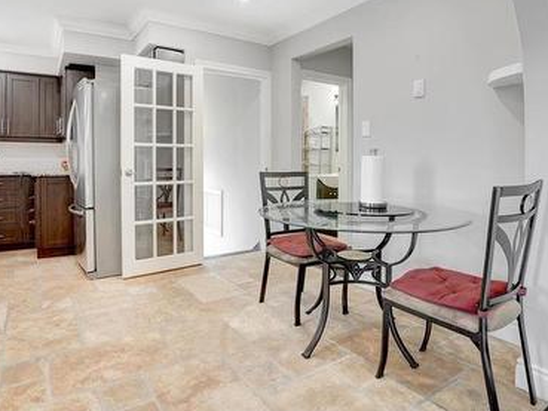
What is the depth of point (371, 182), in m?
2.057
